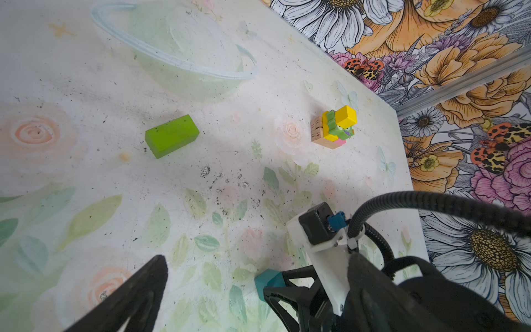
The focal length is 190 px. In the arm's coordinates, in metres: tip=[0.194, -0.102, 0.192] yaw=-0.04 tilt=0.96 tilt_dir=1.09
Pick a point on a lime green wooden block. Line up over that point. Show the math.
Lime green wooden block: at (171, 135)
Going straight down, the gripper lands at: (182, 250)
Offset right in the image: about -0.037 m
Offset up in the image: about 0.131 m
Image right, in the arm's axes = (cos(yaw), sin(yaw)) = (cos(-0.04), sin(-0.04)) = (0.999, -0.040)
Image up, in the arm's axes = (-sin(yaw), cos(yaw)) = (0.040, 0.999)
Move = offset right * image right + offset up * image up = -0.037 * (0.999, -0.040) + 0.131 * (0.040, 0.999) = (-0.032, 0.132) m
New position = tip + move = (0.194, -0.102) + (-0.032, 0.132) = (0.162, 0.030) m
Distance to move = sqrt((-0.032)^2 + 0.132^2) = 0.136 m
Lined up before the move (within 0.02 m)? 0.136 >= 0.02, so no
